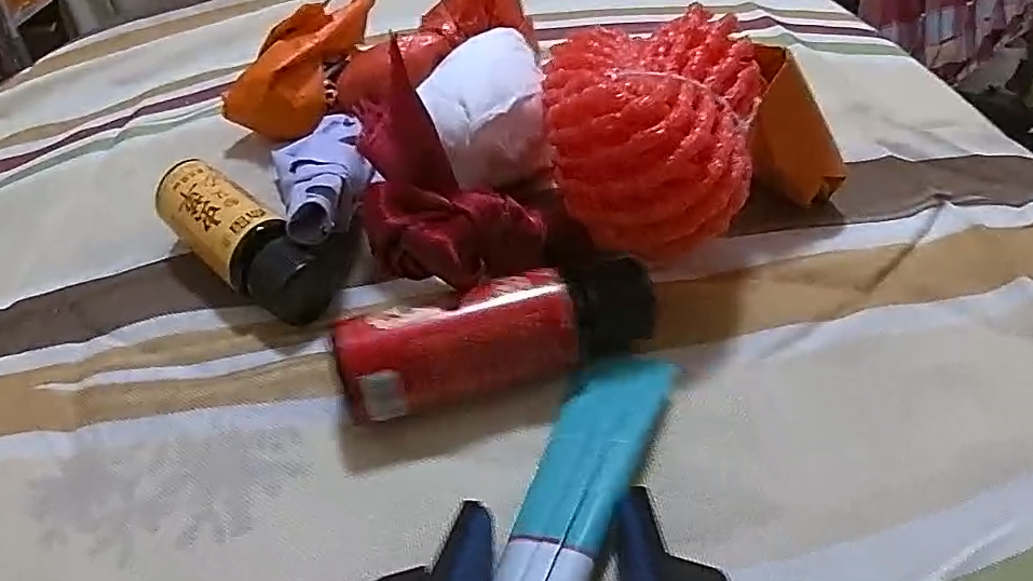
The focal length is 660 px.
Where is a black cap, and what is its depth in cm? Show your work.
Pixel: (611, 294)
Opposite edges: (604, 259), (624, 352)
Apparent span = √((624 - 604)² + (352 - 259)²) = 95 px
Physical span ≈ 2.1 cm
Depth = focal length × physical span / apparent span = 660 × 2.1 / 95 = 14.6 cm
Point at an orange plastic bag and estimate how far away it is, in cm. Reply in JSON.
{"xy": [275, 98], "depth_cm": 20.6}
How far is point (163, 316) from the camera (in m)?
0.17
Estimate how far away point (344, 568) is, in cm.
12.2
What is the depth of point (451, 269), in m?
0.14
